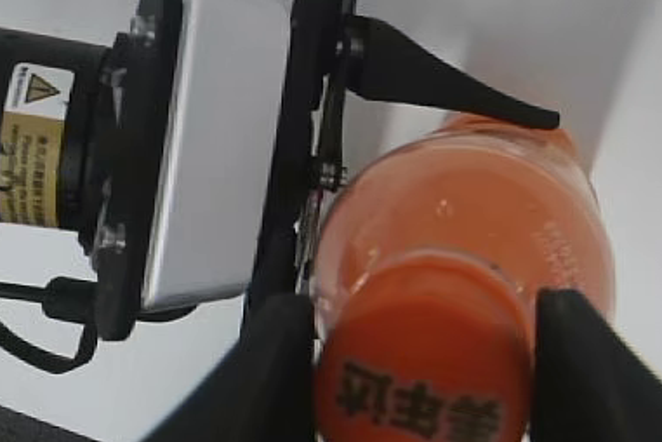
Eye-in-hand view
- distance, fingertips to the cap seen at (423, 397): 11 millimeters.
